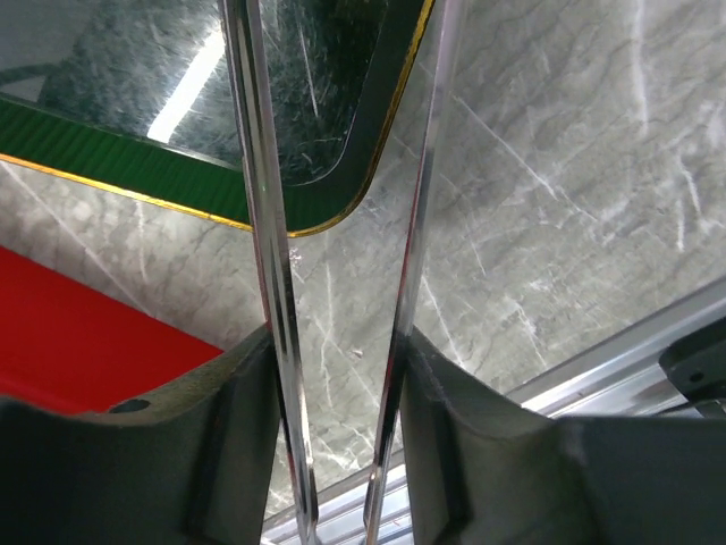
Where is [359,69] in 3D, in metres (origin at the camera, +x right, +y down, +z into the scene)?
(-0.001, -0.064, 0.138)

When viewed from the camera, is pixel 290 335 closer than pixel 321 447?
Yes

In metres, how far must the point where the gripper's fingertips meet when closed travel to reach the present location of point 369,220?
0.047

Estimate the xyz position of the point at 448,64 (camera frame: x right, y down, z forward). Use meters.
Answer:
(0.027, -0.065, 0.137)

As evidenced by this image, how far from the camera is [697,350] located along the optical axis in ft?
0.638

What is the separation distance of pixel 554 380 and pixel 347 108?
16.6cm

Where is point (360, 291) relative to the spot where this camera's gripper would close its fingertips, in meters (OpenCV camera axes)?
(0.005, -0.011, 0.046)

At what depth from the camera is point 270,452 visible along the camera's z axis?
0.342 ft

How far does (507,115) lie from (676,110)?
0.055 m

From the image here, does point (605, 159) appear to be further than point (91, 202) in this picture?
No

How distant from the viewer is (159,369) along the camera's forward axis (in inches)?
7.64

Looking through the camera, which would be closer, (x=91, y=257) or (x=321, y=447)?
(x=91, y=257)

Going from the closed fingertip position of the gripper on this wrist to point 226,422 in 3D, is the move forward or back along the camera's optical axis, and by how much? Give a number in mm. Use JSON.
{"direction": "back", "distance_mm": 79}

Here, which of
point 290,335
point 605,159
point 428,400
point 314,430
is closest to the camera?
point 428,400

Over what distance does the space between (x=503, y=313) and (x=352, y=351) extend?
0.073 meters

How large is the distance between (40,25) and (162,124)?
0.140ft

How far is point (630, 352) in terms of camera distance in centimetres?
20.8

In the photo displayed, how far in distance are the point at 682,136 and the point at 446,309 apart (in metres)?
0.106

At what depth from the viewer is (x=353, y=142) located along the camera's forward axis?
0.149 meters

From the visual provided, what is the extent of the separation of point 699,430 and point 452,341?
0.582ft

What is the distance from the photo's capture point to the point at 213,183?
155 millimetres

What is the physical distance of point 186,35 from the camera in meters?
0.135

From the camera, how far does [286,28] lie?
132mm

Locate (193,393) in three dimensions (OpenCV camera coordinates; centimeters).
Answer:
(-3.1, 2.2, 8.3)

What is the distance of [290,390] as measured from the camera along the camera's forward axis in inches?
5.02

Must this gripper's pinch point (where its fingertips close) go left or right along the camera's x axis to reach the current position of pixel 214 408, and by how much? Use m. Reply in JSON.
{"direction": "left", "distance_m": 0.020}

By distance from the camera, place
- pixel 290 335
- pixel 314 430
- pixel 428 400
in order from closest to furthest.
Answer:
pixel 428 400 → pixel 290 335 → pixel 314 430
